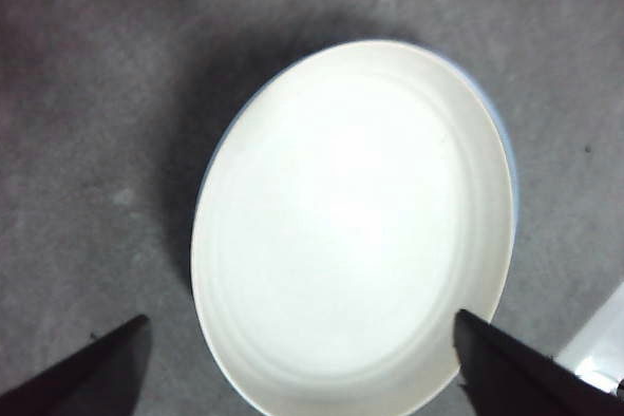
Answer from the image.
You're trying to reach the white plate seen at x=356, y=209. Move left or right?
right
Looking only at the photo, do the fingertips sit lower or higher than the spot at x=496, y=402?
higher
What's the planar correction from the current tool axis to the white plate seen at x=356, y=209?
29 millimetres right / 25 millimetres down
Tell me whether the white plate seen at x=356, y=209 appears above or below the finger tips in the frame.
above
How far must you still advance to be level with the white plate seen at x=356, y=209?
152 millimetres
